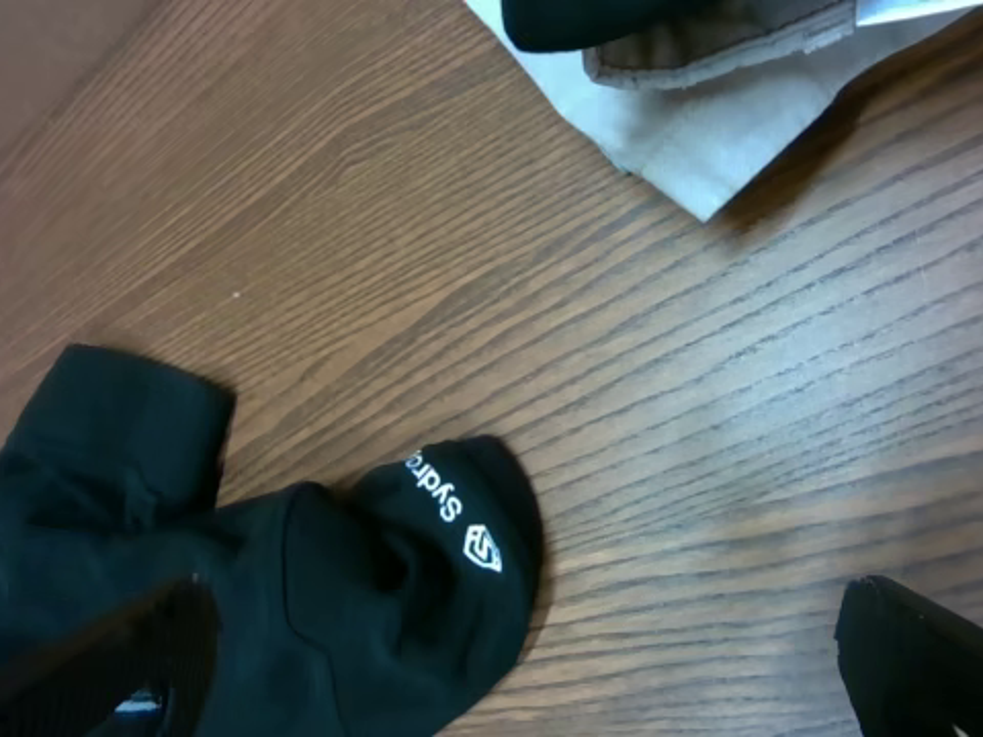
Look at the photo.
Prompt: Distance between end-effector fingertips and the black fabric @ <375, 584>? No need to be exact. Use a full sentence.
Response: From the fingertips, the distance to the black fabric @ <375, 584> comes to 7 inches.

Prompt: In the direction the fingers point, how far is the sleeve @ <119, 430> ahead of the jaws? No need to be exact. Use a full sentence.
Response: Projected onto the approach axis, the distance from the fingertips to the sleeve @ <119, 430> comes to 9 inches.

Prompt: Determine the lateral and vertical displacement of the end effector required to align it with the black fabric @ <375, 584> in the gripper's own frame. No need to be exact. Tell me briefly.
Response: The gripper should go 2 inches left and 4 inches down.

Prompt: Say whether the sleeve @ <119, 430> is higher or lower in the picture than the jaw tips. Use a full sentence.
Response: In the picture, the sleeve @ <119, 430> appears higher than the jaw tips.

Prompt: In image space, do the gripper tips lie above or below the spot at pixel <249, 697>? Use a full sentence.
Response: The gripper tips appear above the spot at pixel <249, 697> in the picture.

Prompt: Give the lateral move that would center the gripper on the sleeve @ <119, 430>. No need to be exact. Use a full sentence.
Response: To line the gripper up with the sleeve @ <119, 430>, it needs to move 9 inches left.

